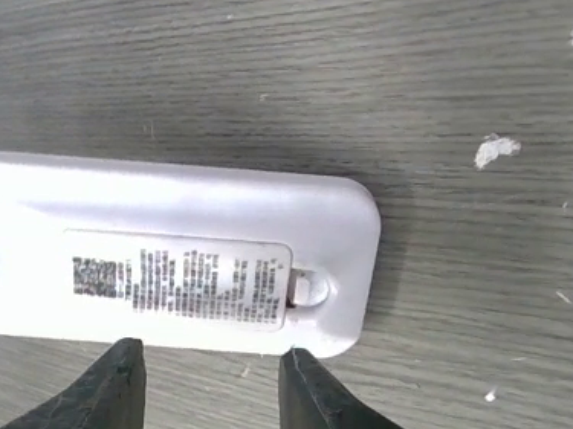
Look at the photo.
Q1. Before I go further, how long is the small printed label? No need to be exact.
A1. 0.05 m

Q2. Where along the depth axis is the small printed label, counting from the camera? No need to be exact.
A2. 0.16 m

